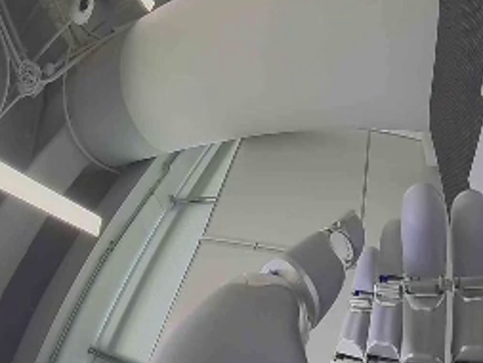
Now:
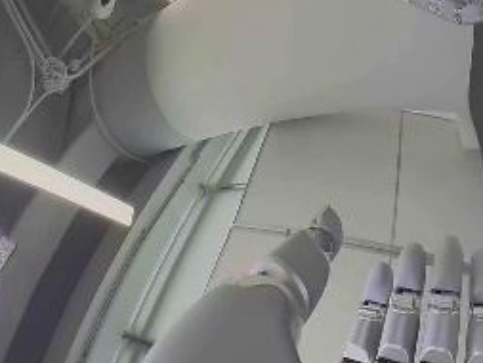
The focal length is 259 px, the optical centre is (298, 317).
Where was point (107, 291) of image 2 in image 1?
[74, 302]
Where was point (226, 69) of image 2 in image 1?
[198, 83]
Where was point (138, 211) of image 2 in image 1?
[106, 221]
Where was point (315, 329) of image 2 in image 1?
hidden
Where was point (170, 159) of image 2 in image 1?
[140, 170]
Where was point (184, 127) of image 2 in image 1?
[155, 138]
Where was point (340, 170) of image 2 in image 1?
[308, 186]
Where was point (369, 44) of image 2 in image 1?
[338, 64]
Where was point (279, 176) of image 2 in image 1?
[248, 191]
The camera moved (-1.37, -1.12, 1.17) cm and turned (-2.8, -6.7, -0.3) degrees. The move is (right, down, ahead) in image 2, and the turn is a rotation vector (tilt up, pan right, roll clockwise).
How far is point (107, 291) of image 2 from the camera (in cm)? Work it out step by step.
In image 1: (74, 302)
Lens distortion: too large to triangulate
Estimated depth ≈ 133.0 cm
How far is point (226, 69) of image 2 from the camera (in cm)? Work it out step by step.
In image 1: (198, 83)
Lens distortion: too large to triangulate
Estimated depth ≈ 106.7 cm
